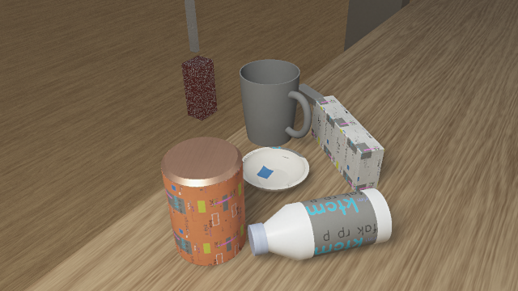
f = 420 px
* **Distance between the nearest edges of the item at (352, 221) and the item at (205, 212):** 5 mm
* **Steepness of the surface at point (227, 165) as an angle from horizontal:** 1 degree
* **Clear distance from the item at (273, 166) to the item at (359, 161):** 42 mm
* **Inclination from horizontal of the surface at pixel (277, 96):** 88 degrees
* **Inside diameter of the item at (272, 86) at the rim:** 77 mm
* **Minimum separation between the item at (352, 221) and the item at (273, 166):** 44 mm
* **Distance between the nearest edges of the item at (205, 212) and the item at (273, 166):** 41 mm
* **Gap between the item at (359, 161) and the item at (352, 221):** 38 mm
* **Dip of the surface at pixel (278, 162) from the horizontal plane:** 35 degrees
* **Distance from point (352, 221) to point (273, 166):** 163 mm
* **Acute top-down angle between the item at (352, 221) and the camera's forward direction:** 76 degrees
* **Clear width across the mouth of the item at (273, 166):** 76 mm
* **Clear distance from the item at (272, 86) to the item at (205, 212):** 137 mm
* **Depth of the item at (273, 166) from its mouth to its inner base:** 18 mm
